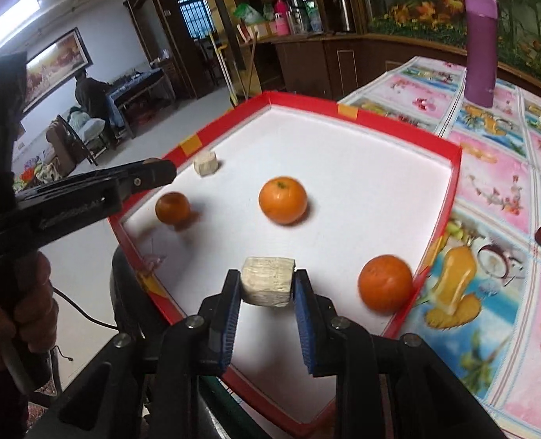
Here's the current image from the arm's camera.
### Say the depth of the spot at pixel (x=225, y=195). Use mm.
approximately 220 mm

### the camera and the pale block @ (x=268, y=280) less than 50 mm apart? Reply YES or NO.
NO

### quick q: the spot at pixel (x=260, y=146) farther from cam than the red tray @ (x=397, y=131)? Reply YES or NO.
YES

### Depth of the pale chunk @ (x=205, y=163) from the viewer? Use mm.
approximately 235 mm

### What's the depth to the spot at pixel (x=394, y=327)? Use mm.
approximately 103 mm

